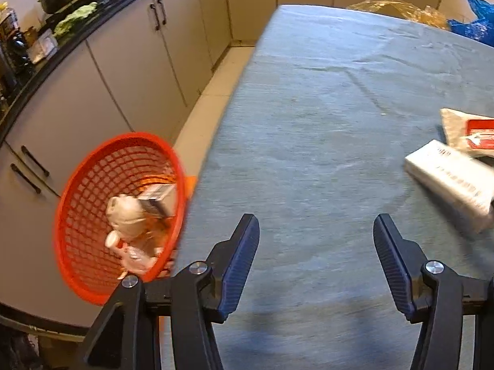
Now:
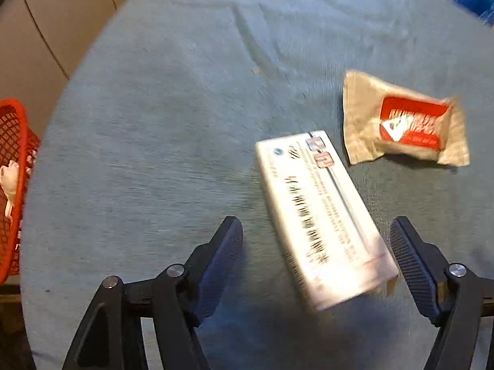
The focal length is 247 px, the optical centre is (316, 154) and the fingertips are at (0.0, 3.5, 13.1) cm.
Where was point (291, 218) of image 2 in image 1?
[455, 185]
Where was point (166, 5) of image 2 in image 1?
[290, 68]
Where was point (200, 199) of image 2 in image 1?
[377, 194]
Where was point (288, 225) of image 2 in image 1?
[455, 188]
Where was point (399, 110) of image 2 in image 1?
[475, 129]
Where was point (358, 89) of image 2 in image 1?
[451, 119]
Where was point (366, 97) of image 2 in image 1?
[456, 123]
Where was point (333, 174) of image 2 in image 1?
[463, 162]
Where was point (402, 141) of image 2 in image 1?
[482, 147]
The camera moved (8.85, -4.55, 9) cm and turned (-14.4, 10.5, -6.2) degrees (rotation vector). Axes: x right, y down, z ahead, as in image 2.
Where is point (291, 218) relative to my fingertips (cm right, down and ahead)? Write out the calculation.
In image 1: (455, 185)
Lens distortion: too large to triangulate
Depth by eye ≈ 13.2 cm
Right of the camera = (x − centre x) × depth / focal length = (291 − 316) × 13.2 / 247 = -1.3 cm
Down from the camera = (y − centre y) × depth / focal length = (218 − 154) × 13.2 / 247 = 3.4 cm
Offset = (right, down, depth) − fingertips = (-1.3, 3.4, 13.2) − (0.0, 3.5, 13.1) = (-1.3, -0.1, 0.1) cm
Would the fingertips close on that exact spot? yes
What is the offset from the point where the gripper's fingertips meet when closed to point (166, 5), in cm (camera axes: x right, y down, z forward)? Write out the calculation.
In image 1: (290, 68)
Lens distortion: too large to triangulate
Depth by eye ≈ 19.6 cm
Right of the camera ≈ -16.4 cm
Down from the camera ≈ -16.2 cm
Offset = (right, down, depth) − fingertips = (-16.4, -16.2, 19.6) − (0.0, 3.5, 13.1) = (-16.4, -19.7, 6.5) cm
Would the fingertips close on that exact spot? no
